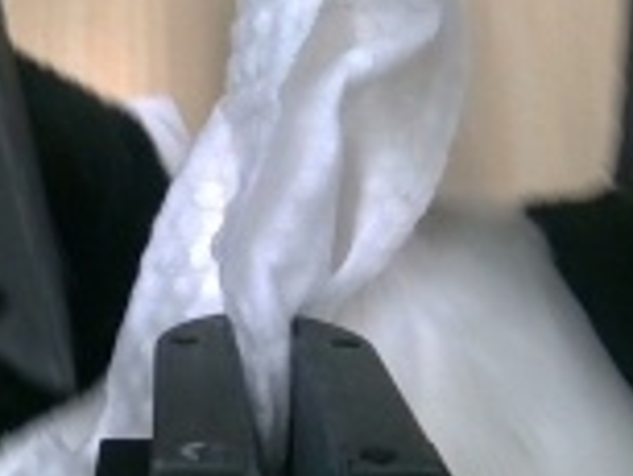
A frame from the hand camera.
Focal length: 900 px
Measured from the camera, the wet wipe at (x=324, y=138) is 4 inches away.
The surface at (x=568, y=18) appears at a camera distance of 10 inches.
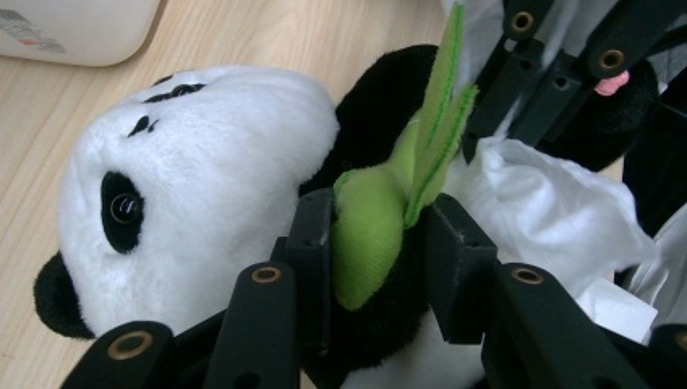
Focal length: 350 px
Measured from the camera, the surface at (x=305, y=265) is 3 inches away.
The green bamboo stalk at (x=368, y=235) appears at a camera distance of 3 inches.
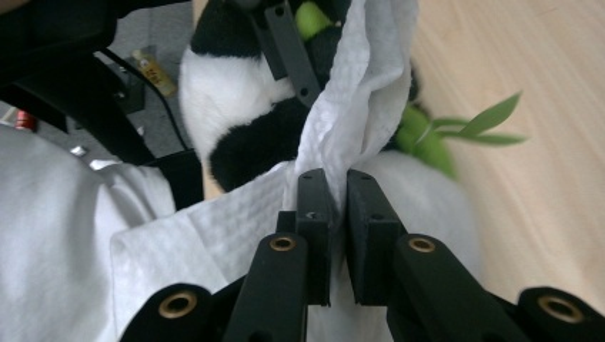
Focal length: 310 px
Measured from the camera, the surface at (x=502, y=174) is 9 inches away.
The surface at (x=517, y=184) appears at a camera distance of 8 inches.
